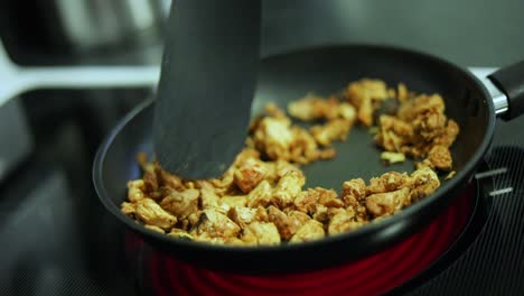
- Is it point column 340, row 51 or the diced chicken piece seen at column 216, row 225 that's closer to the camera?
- the diced chicken piece seen at column 216, row 225
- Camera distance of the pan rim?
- 19.7 inches
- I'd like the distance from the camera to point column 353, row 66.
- 29.7 inches
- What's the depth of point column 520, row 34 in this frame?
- 30.9 inches
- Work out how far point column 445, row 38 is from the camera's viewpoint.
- 32.3 inches
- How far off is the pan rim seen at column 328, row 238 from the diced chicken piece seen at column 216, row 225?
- 4.2 inches
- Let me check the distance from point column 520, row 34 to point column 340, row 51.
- 6.7 inches
